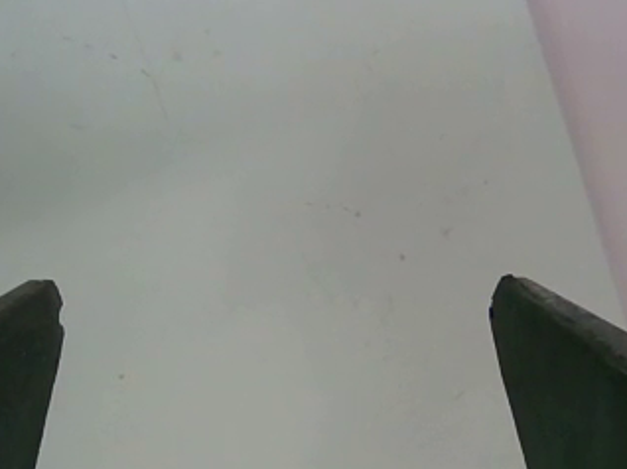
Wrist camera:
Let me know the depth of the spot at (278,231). 46.2 centimeters.
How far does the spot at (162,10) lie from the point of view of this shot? The spot at (162,10) sits about 43.0 centimeters away.
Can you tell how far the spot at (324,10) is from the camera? The depth is 51.1 centimeters.
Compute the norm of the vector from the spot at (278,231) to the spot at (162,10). My estimate is 14.4 centimeters.
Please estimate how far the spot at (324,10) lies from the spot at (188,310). About 22.6 centimeters.
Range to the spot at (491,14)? It's about 63.3 centimeters away.
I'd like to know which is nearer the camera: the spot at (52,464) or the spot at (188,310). The spot at (52,464) is closest.
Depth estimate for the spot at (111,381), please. The spot at (111,381) sits about 38.1 centimeters away.
